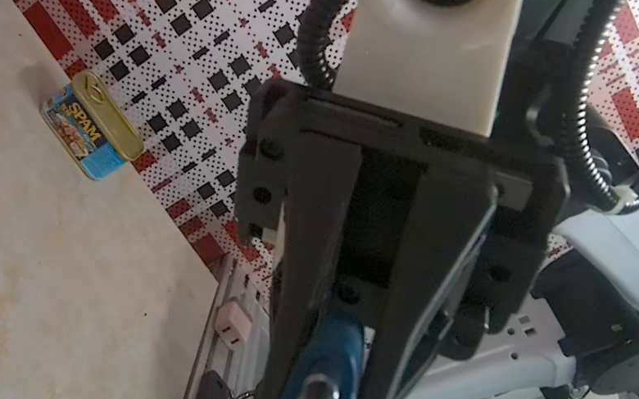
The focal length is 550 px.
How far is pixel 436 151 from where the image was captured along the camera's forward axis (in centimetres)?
16.3

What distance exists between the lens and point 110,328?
19.71 inches

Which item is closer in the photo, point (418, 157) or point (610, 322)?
point (418, 157)

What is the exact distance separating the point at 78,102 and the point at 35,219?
127 mm

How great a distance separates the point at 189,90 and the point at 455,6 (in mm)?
610

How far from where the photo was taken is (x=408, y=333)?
0.447ft

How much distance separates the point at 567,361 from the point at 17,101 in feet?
1.748

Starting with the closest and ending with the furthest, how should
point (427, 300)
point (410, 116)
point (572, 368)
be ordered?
point (427, 300) < point (410, 116) < point (572, 368)

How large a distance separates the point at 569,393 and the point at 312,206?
449mm

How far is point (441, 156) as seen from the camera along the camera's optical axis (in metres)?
0.162

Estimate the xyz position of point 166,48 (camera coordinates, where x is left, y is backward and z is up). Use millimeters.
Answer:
(193, -673, 178)

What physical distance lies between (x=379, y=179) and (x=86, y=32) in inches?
24.28

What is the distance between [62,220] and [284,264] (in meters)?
0.425

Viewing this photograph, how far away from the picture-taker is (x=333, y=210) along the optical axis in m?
0.152

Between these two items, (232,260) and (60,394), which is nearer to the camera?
(60,394)

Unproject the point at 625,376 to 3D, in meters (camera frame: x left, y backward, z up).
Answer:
(-0.227, -0.441, -0.122)

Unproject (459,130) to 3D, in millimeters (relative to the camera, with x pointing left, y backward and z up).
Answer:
(-43, -175, 21)

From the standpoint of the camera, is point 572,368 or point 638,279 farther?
point 572,368

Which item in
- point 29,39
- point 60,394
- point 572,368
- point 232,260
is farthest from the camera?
point 232,260

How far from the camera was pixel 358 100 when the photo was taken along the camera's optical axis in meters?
0.180

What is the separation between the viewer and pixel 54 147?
0.538m

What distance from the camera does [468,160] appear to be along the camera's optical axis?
16.2 cm

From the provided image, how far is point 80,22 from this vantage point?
658mm
